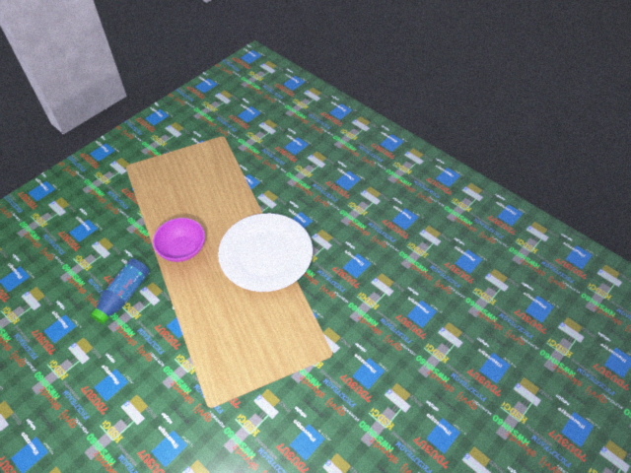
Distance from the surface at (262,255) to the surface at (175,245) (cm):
19
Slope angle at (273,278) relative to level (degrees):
16
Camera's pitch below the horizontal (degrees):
55
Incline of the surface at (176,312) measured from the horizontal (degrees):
2
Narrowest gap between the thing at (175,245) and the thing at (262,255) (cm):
3
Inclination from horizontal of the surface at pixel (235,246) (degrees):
18
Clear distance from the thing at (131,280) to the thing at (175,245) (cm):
3
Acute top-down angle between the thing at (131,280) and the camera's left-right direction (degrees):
64
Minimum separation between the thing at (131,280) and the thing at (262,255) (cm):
14
